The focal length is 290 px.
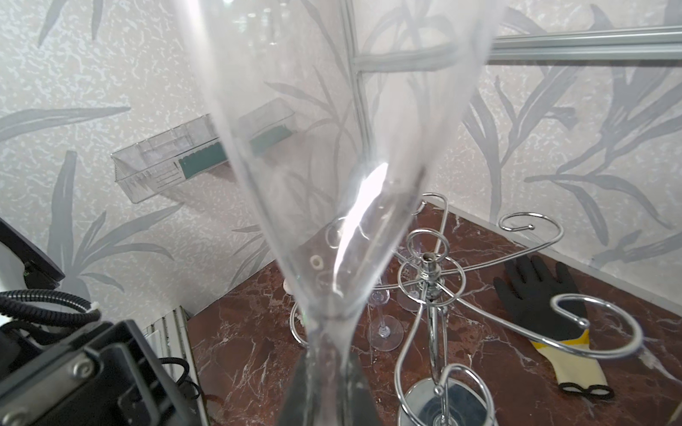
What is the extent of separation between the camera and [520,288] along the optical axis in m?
0.565

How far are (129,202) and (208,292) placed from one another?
31.9 centimetres

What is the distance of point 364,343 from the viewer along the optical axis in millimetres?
585

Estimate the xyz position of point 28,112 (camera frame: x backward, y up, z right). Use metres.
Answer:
(-0.479, 0.170, -0.564)

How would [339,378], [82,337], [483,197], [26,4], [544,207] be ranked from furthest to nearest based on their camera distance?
[483,197] → [544,207] → [26,4] → [82,337] → [339,378]

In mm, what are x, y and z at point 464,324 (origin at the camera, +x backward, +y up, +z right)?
(-570, -196, 231)

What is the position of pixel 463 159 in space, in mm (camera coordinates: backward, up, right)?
(-733, 126, 301)

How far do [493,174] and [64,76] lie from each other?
2.933 ft

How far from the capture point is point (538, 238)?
67.9 centimetres

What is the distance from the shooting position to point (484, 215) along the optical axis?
30.46 inches

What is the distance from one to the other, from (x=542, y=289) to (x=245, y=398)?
1.909 ft

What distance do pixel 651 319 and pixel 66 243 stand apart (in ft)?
3.594

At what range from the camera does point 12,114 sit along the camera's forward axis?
46.8cm

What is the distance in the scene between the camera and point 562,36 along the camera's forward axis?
17.41 inches

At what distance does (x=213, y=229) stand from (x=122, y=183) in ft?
0.772

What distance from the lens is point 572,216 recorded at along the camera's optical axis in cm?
59.9

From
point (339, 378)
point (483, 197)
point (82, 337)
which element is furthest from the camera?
point (483, 197)

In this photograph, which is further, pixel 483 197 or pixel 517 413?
pixel 483 197

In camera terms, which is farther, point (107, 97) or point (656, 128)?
point (107, 97)

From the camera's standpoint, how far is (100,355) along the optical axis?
4.60 inches

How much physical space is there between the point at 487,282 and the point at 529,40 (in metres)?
0.422

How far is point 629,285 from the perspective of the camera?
1.861 ft
